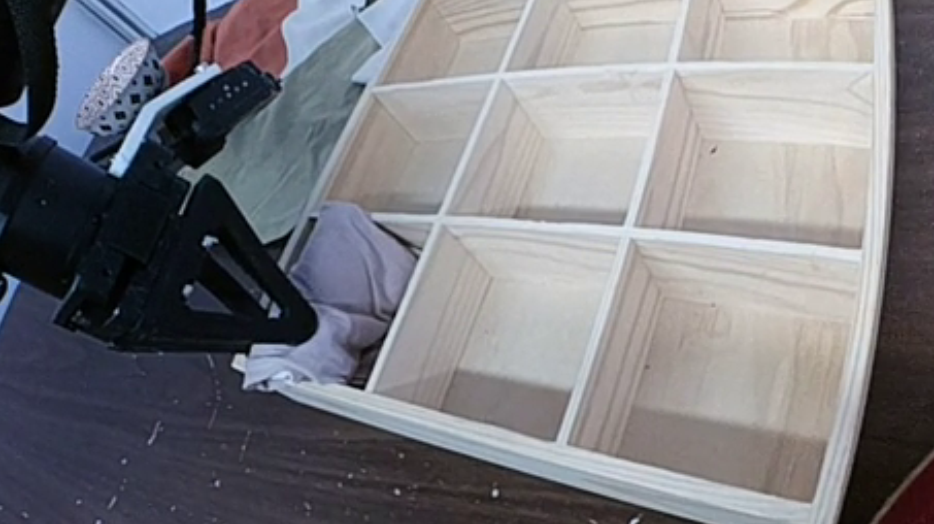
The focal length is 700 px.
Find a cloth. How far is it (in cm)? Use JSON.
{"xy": [353, 271], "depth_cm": 31.7}
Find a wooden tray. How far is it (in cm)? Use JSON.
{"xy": [623, 126], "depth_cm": 30.9}
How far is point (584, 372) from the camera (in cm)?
22.7
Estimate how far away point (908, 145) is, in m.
0.231
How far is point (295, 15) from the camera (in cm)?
55.8
